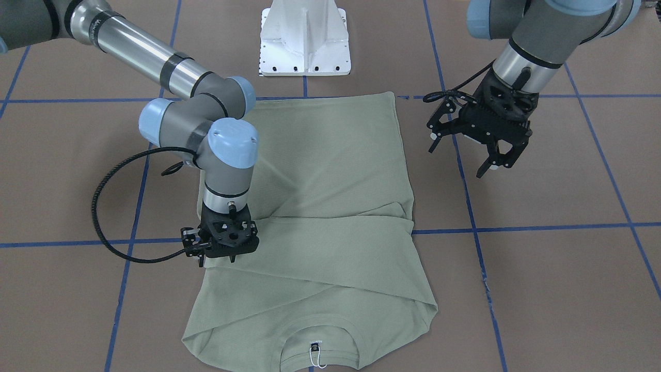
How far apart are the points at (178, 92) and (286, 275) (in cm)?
43.1
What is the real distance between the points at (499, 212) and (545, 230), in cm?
11.6
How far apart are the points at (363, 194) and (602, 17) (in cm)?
56.9
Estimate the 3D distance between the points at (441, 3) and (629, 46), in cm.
61.3
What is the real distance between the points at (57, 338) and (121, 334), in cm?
12.9
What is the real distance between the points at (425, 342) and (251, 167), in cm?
51.5
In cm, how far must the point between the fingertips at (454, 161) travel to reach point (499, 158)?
7.5
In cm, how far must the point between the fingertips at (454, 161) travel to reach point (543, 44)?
23.8
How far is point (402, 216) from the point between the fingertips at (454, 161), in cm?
24.3
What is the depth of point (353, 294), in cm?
77.9
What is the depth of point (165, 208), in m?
0.845
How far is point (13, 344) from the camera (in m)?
0.711
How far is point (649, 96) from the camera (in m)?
1.067
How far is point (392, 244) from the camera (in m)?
0.814
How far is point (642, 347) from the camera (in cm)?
75.8
